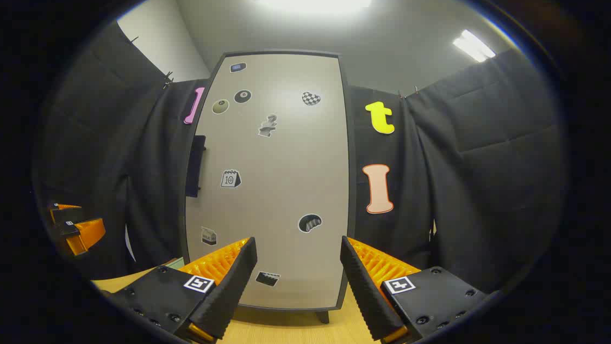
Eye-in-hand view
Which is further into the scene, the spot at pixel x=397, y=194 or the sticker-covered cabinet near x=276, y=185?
Of the spot at pixel x=397, y=194 and the sticker-covered cabinet near x=276, y=185, the camera is farther from the spot at pixel x=397, y=194.
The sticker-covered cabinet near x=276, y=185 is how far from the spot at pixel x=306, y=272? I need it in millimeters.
The spot at pixel x=306, y=272 and the sticker-covered cabinet near x=276, y=185 sit about 224 mm from each other.
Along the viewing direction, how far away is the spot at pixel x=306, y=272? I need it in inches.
The range from the camera to the spot at pixel x=306, y=272 is 12.4 in.
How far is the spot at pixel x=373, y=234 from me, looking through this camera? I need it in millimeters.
The spot at pixel x=373, y=234 sits 871 mm from the camera.
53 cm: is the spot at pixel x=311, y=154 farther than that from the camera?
No
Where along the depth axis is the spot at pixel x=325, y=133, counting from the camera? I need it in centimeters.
The range from the camera to the spot at pixel x=325, y=133 is 36.0 cm.
